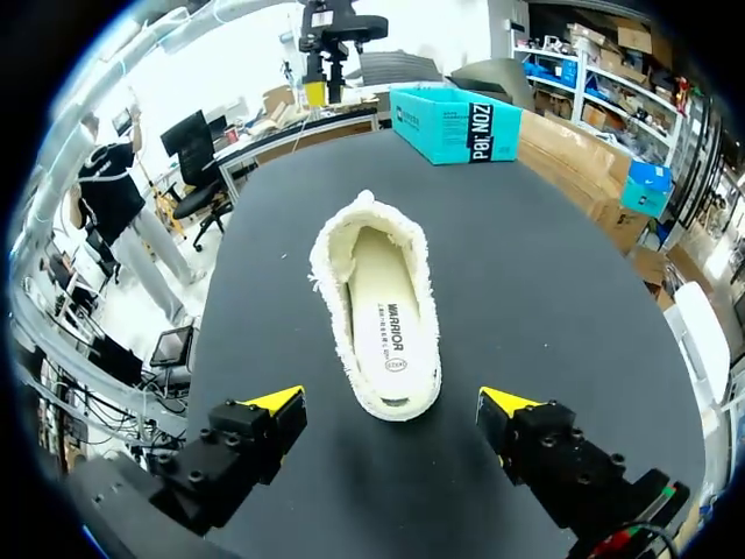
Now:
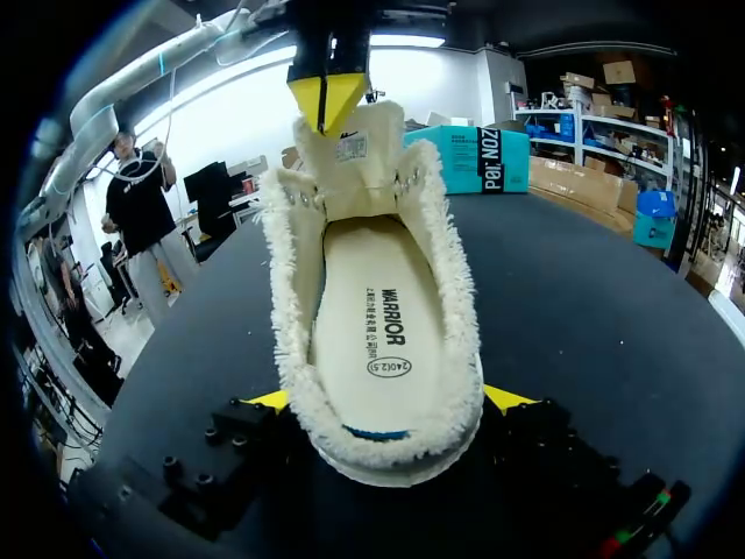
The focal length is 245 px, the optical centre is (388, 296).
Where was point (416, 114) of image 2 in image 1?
[405, 46]
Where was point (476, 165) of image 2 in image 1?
[466, 139]
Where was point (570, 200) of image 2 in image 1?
[559, 162]
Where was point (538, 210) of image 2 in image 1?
[520, 189]
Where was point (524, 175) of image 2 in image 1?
[513, 145]
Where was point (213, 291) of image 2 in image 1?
[245, 288]
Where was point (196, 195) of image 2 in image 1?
[175, 148]
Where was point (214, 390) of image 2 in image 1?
[285, 378]
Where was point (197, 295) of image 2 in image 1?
[230, 292]
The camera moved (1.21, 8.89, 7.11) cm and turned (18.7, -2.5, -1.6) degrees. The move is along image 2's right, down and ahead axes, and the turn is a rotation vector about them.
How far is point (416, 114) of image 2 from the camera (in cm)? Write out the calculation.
Same point in image 1: (405, 46)
Lens distortion: too large to triangulate
Depth by eye ~ 257.6 cm
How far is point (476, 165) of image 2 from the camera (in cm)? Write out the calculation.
Same point in image 1: (466, 139)
Lens distortion: too large to triangulate
Depth by eye ~ 42.1 cm
